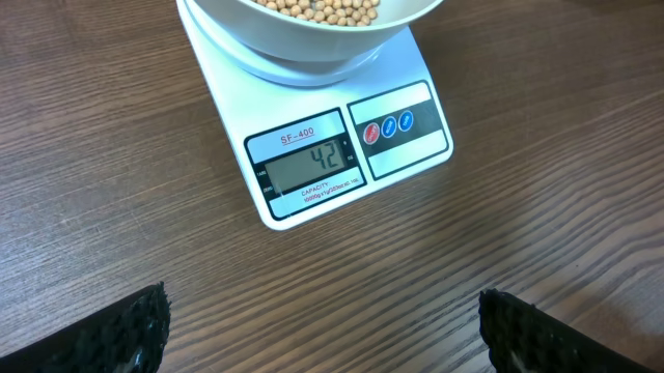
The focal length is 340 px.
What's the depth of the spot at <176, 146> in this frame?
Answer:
The picture puts the spot at <176, 146> at a depth of 21.5 centimetres.
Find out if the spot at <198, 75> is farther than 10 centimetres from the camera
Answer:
Yes.
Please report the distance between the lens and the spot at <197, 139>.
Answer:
Relative to the camera, the spot at <197, 139> sits at a depth of 21.9 centimetres.
